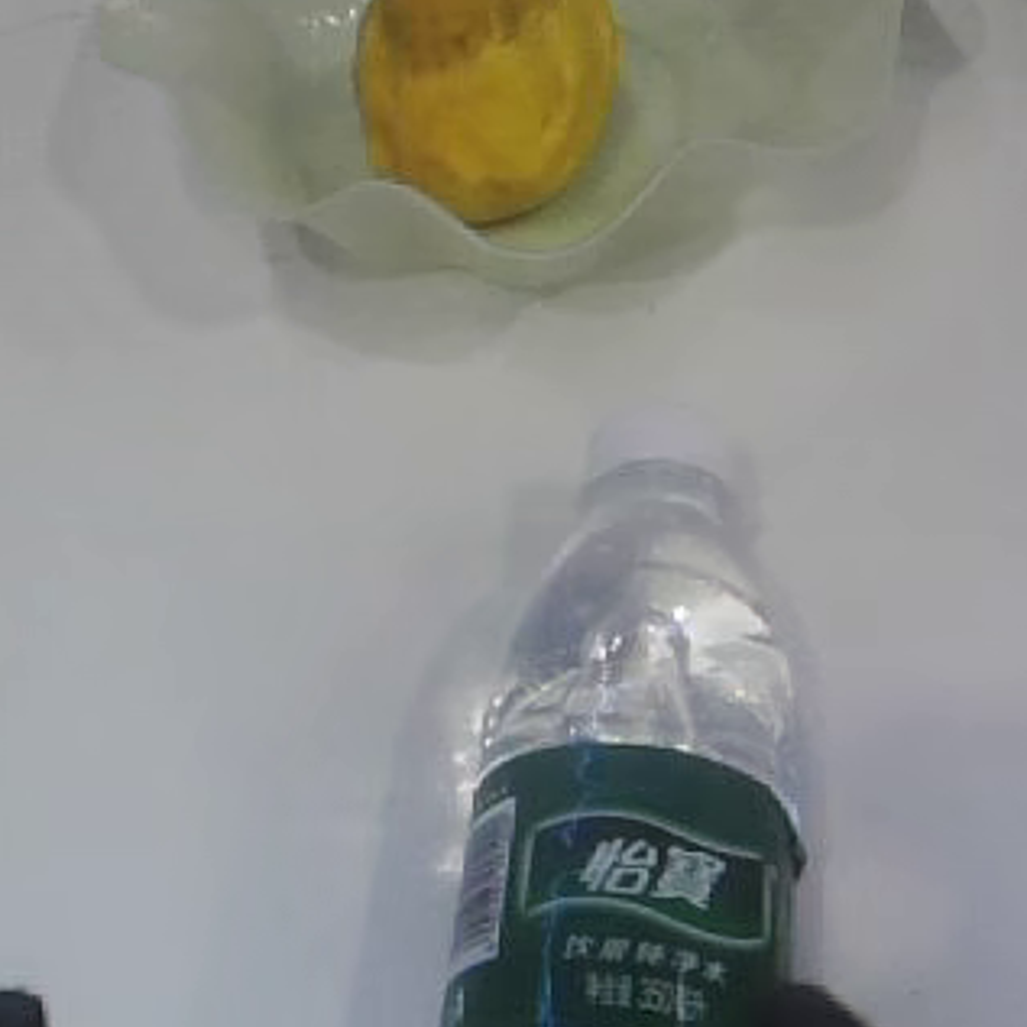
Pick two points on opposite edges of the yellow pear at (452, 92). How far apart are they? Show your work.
True size ≈ 6.5 cm
Opposite edges: (357, 92), (613, 92)
Apparent size = 613 - 357 = 256 px
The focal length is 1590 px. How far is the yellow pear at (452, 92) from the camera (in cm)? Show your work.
Distance = focal length × true size / apparent size = 1590 × 6.5 / 256 = 40.4 cm
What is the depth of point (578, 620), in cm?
30.7
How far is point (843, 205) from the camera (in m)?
0.425
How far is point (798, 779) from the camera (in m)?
0.334
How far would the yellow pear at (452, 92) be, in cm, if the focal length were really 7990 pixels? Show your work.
Distance = focal length × true size / apparent size = 7990 × 6.5 / 256 = 202.9 cm
